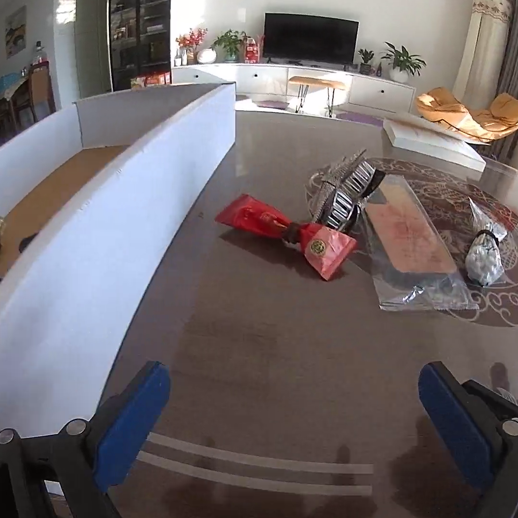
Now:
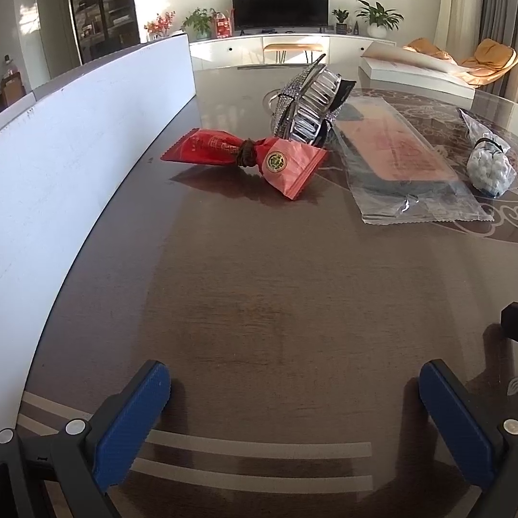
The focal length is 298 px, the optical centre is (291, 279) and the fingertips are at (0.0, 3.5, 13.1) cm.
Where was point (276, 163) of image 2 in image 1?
[318, 249]
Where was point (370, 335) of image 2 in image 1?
[378, 392]
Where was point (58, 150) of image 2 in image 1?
[135, 208]
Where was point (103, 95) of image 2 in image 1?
[170, 154]
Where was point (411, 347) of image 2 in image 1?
[406, 403]
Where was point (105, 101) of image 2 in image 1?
[171, 160]
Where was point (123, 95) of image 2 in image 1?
[184, 153]
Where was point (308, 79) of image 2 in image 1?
[349, 170]
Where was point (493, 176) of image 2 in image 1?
[485, 269]
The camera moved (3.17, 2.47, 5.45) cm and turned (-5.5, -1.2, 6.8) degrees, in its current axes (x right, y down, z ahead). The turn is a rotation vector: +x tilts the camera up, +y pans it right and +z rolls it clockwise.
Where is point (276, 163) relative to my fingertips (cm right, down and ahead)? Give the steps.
Match in image 1: (318, 249)
Lens distortion: too large to triangulate
Depth ≈ 18.3 cm
Right of the camera ≈ -1.0 cm
Down from the camera ≈ -7.5 cm
From the fingertips = (right, down, depth) - fingertips = (-1.0, -7.5, 18.3) - (0.0, 3.5, 13.1) = (-1.0, -11.0, 5.2) cm
Between the fingers? no
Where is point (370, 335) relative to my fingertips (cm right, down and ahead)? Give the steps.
Match in image 1: (378, 392)
Lens distortion: too large to triangulate
Depth ≈ 12.8 cm
Right of the camera = (x - centre x) × depth / focal length = (370 - 291) × 12.8 / 298 = 3.4 cm
Down from the camera = (y - centre y) × depth / focal length = (335 - 279) × 12.8 / 298 = 2.4 cm
From the fingertips = (right, down, depth) - fingertips = (3.4, 2.4, 12.8) - (0.0, 3.5, 13.1) = (3.4, -1.1, -0.3) cm
Between the fingers? maybe
